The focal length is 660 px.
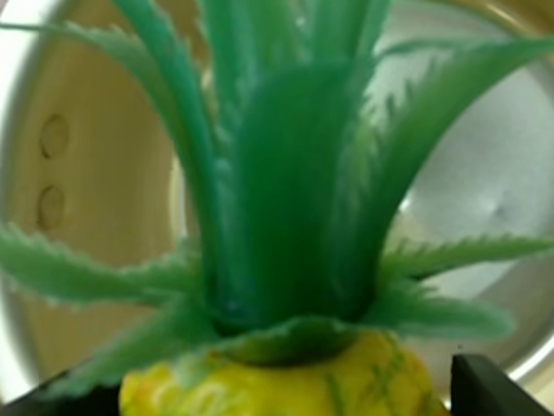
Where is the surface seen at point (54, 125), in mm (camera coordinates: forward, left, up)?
(148, 47, 18)

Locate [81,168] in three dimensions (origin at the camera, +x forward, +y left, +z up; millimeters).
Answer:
(162, 45, 9)

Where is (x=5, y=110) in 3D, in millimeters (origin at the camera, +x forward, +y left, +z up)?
(137, 53, 19)

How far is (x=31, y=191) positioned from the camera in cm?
14.7

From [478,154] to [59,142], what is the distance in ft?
0.357

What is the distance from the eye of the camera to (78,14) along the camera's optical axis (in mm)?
133

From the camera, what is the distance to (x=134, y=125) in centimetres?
17.6

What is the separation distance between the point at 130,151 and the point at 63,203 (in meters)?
0.028

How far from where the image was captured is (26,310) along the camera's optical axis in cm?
14.3

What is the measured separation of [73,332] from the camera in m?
0.147

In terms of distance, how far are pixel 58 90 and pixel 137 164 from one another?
0.139ft

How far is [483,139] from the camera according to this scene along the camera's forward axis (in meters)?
0.180

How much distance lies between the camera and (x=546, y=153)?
0.176m

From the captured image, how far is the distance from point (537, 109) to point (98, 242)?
0.123 m

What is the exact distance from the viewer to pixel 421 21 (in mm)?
180

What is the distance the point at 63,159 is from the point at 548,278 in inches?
5.13

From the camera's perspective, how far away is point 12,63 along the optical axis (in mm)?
135
